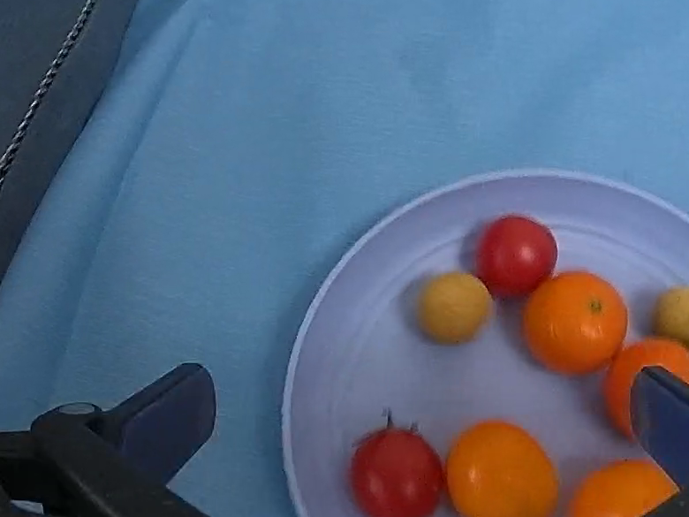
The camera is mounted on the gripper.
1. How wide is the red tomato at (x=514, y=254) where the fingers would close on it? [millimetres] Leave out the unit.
31
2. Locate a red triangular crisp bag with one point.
can't see any red triangular crisp bag
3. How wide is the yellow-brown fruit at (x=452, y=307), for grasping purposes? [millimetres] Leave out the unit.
28
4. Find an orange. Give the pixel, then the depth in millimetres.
(x=574, y=321), 223 mm
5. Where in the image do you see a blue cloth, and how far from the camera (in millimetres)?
(x=446, y=47), 318 mm
